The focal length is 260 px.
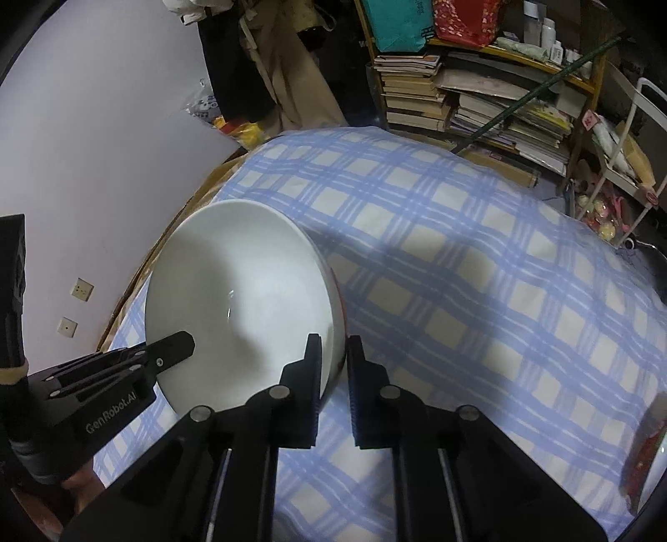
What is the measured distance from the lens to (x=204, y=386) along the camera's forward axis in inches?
5.62

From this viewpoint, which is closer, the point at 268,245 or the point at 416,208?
the point at 268,245

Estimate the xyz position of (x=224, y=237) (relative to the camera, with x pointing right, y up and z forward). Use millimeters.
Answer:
(-69, 25, 153)

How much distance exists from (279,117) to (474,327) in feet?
2.90

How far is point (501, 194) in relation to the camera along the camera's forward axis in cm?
18.9

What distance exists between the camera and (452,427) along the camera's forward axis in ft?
0.21

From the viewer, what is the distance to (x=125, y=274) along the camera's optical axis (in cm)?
81.1

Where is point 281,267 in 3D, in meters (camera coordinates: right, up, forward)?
(-0.032, 0.006, 0.154)

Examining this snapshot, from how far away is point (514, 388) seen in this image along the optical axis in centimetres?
12.4

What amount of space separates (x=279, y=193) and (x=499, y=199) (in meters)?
0.22

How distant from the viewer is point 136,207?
0.74 meters

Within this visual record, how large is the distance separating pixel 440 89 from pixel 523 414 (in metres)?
0.80

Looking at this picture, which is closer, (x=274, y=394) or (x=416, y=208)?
(x=274, y=394)

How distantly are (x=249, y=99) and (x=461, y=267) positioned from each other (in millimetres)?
820

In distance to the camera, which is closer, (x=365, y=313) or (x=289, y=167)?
(x=365, y=313)

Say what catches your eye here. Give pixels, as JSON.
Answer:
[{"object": "white cart", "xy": [630, 116]}, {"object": "red-patterned dish", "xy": [642, 459]}]

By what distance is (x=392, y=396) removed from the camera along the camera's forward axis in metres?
0.07

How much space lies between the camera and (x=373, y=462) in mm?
129
